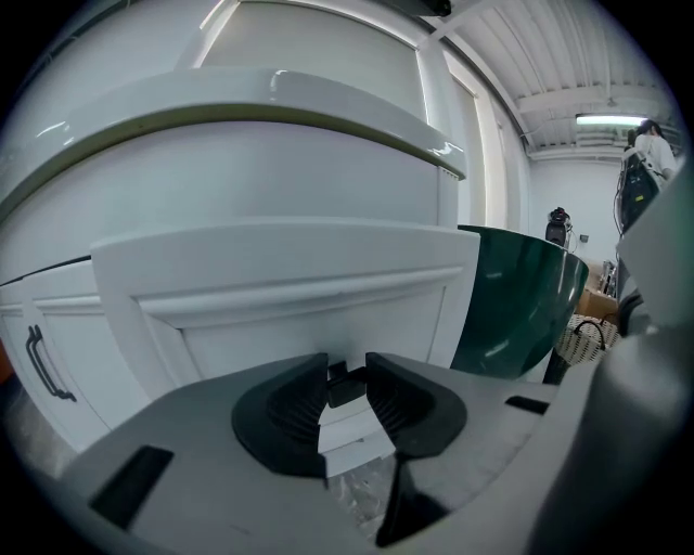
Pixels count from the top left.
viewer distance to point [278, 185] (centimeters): 11
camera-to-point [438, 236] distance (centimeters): 10
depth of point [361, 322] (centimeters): 10
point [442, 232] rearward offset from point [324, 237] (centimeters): 3
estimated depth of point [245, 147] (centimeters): 9
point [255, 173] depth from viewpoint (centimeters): 10
